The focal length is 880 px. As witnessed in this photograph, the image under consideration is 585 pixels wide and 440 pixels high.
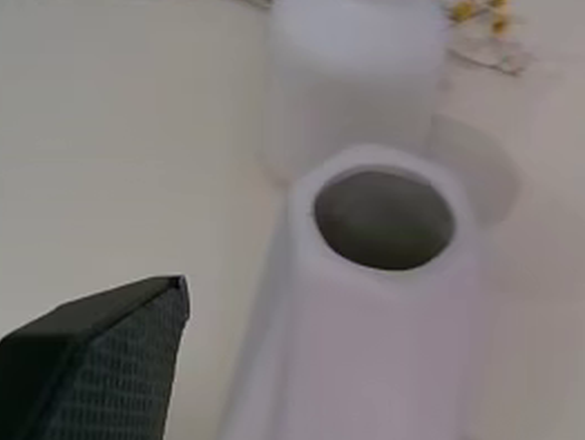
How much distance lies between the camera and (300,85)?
1.109 feet

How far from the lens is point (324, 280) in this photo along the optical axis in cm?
18.9

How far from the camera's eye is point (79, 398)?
0.250 ft

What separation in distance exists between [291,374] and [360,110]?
14.6cm

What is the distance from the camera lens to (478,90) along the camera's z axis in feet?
1.389

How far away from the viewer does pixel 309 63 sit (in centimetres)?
32.9

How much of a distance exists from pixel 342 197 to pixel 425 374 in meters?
0.045

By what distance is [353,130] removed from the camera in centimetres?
34.0

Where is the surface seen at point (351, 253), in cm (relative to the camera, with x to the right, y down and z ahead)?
(1.5, 0.8, 21.9)

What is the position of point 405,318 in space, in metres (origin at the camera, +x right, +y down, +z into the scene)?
(0.024, 0.021, 0.190)

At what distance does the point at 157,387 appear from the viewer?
3.82 inches

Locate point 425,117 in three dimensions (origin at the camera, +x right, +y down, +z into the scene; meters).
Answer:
(0.053, -0.041, 0.347)

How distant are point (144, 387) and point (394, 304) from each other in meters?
0.101

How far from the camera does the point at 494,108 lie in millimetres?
416

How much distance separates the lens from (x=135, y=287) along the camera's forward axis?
96 mm
